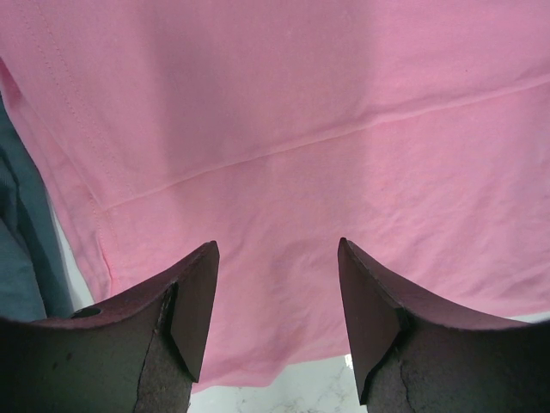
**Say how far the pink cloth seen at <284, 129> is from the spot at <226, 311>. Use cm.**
around 13.3 cm

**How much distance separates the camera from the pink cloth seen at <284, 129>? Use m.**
around 0.194 m

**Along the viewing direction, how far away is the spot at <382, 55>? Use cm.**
around 18.7 cm

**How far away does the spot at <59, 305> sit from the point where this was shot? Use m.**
around 0.205 m

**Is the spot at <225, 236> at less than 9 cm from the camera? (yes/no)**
no

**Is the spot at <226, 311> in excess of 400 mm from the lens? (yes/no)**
no

